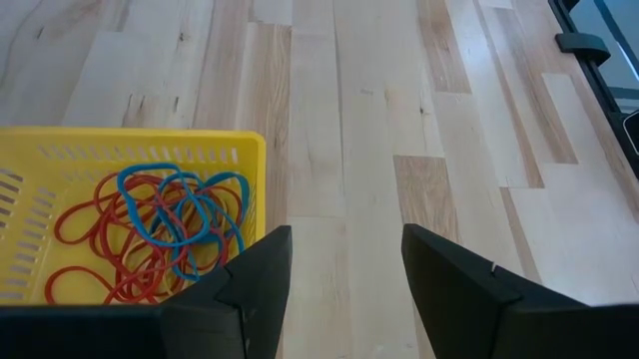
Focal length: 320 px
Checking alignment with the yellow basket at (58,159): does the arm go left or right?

Left.

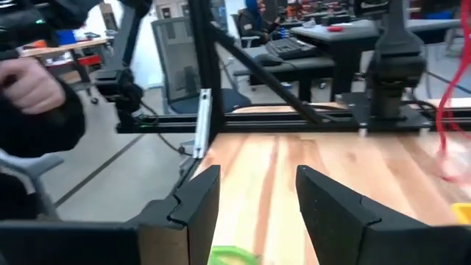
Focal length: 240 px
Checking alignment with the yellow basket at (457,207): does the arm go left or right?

Right.

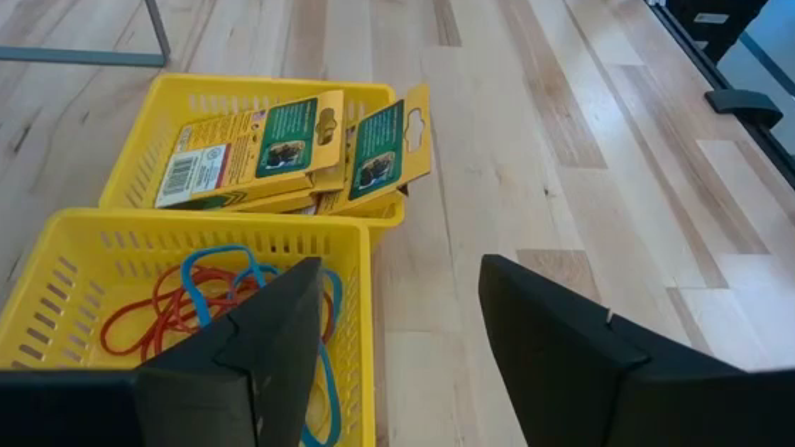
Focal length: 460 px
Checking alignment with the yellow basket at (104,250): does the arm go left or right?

Left.

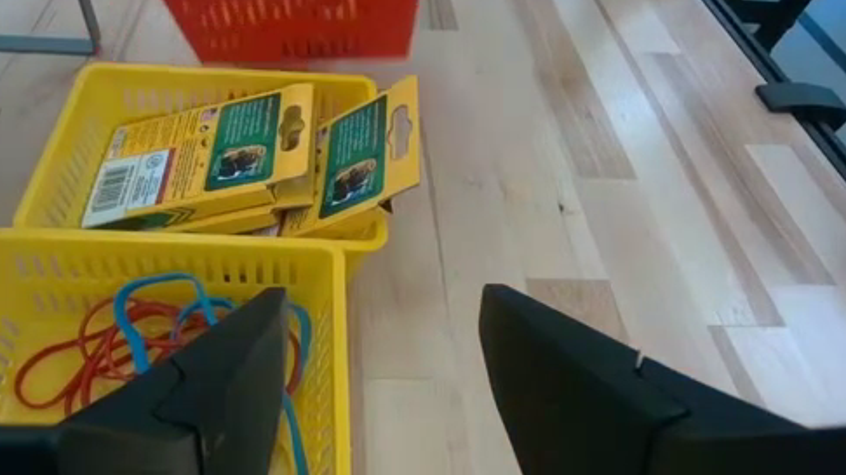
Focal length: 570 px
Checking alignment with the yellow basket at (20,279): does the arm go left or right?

Left.

